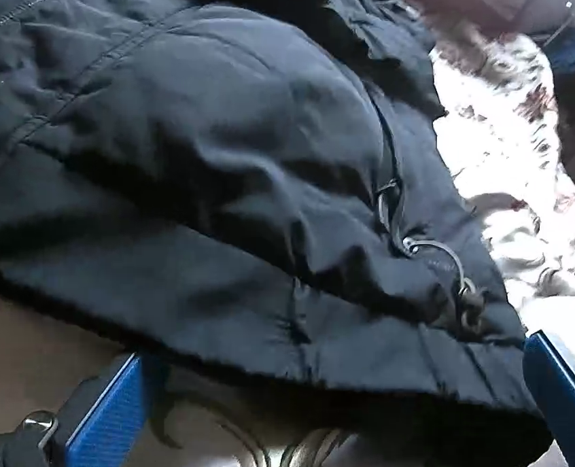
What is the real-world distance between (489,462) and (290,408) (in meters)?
0.096

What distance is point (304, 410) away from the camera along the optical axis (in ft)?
0.457

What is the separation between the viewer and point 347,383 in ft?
0.419

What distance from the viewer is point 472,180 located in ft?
1.337

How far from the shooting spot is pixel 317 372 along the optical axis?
0.128m

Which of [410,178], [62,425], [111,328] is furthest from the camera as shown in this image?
[410,178]

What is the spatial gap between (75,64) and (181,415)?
13.2cm

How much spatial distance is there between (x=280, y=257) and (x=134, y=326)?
57 millimetres

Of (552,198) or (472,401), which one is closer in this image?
(472,401)

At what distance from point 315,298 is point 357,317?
18 millimetres

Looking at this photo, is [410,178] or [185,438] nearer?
[185,438]

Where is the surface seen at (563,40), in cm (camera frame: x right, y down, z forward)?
(90.2, -64.7, 105.9)

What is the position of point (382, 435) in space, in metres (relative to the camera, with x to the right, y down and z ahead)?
(0.035, 0.079, 0.146)

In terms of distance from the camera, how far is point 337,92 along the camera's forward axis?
0.676ft

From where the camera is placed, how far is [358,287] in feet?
0.515

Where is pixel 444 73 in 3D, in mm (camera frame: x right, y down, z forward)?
(352, -367, 859)

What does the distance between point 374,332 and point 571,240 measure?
568 mm

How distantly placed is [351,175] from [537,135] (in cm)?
82.4

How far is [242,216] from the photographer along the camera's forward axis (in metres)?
0.144

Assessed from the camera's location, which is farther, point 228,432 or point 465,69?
point 465,69

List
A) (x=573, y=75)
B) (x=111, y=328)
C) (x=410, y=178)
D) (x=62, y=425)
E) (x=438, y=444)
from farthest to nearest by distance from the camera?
(x=573, y=75), (x=410, y=178), (x=438, y=444), (x=111, y=328), (x=62, y=425)

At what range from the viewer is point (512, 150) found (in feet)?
2.372

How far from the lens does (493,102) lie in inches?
36.08
